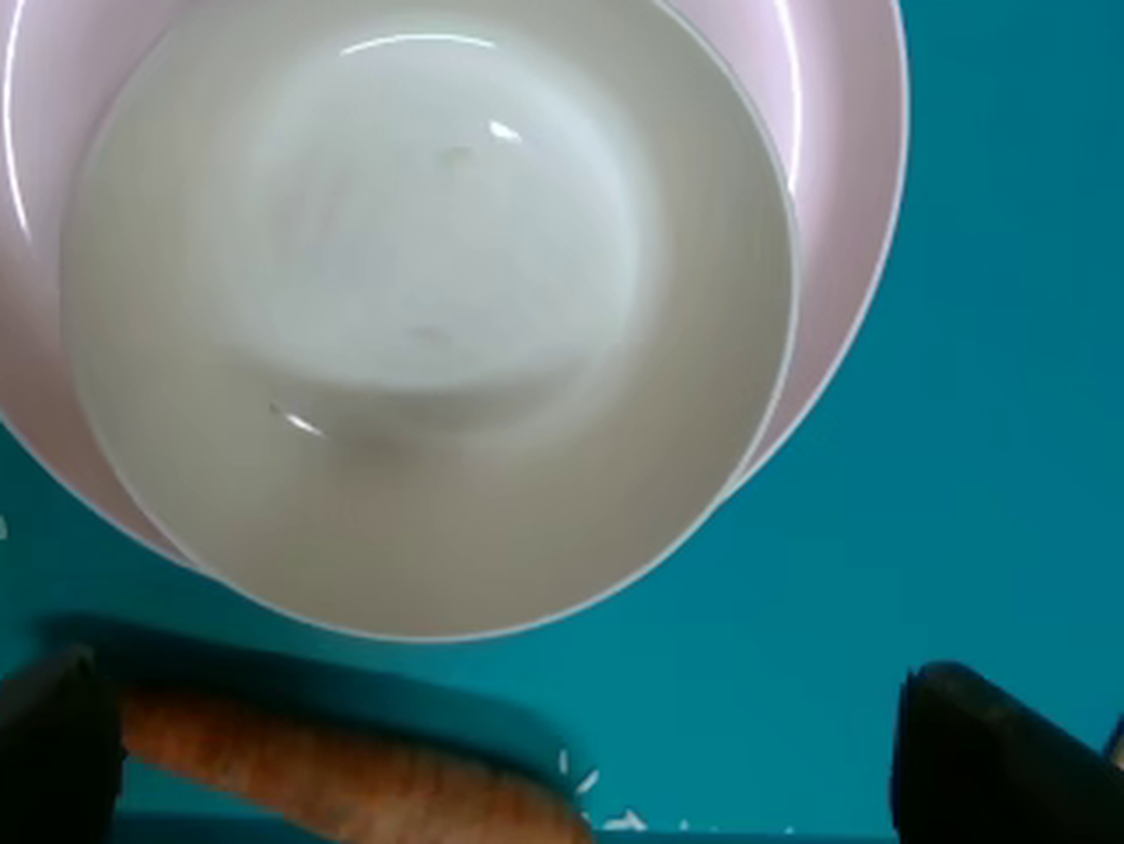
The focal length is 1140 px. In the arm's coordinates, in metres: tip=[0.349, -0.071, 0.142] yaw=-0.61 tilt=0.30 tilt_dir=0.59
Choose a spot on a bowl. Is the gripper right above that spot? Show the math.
Bowl: pixel (425, 253)
Going straight down, the gripper lands at: (429, 348)
Gap right in the picture ≈ 0.000 m
Gap up in the picture ≈ 0.019 m
Picture right, in the arm's axes = (cos(yaw), sin(yaw)) = (cos(-0.61), sin(-0.61)) = (0.820, -0.573)
Picture up, in the arm's axes = (-sin(yaw), cos(yaw)) = (0.573, 0.820)
Move = gap right × picture right + gap up × picture up = 0.000 × (0.820, -0.573) + 0.019 × (0.573, 0.820) = (0.011, 0.016) m
Target = tip + move = (0.349, -0.071) + (0.011, 0.016) = (0.360, -0.055) m
Distance to move = √(0.011² + 0.016²) = 0.019 m
Lined up (within 0.02 m)? 0.019 < 0.02, so yes
